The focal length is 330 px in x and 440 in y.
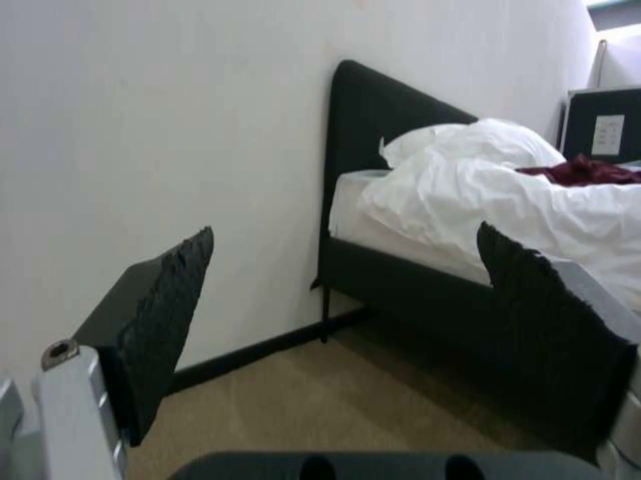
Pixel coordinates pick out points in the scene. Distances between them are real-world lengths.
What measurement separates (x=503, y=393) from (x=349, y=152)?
82.7 cm

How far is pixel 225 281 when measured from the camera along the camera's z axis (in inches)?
40.52

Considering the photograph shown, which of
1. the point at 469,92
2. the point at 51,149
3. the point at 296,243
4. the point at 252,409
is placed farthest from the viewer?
the point at 469,92

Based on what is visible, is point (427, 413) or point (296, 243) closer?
point (427, 413)

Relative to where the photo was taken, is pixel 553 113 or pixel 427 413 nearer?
pixel 427 413

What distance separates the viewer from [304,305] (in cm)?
128.1

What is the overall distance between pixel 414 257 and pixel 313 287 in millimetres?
446

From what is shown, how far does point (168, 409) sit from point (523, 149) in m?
1.262

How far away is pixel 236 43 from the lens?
3.095 feet

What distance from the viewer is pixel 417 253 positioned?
39.05 inches

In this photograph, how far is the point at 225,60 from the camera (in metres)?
0.928

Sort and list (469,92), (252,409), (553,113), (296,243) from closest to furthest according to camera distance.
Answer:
(252,409) < (296,243) < (469,92) < (553,113)

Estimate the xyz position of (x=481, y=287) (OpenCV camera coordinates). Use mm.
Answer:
(420, 93, 859)

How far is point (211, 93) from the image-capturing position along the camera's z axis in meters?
0.916

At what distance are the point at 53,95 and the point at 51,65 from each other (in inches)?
1.77

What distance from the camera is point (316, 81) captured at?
1158mm

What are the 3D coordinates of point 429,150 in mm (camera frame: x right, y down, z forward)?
(350, -221, 1060)

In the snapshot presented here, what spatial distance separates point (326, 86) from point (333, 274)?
1.743 feet

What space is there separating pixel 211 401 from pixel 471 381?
85.1 centimetres

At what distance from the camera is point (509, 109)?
239.5 cm

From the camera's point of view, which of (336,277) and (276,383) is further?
(336,277)

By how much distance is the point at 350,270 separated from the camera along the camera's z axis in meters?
1.214

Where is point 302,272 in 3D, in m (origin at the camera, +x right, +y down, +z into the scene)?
(-0.073, 0.091, 1.254)
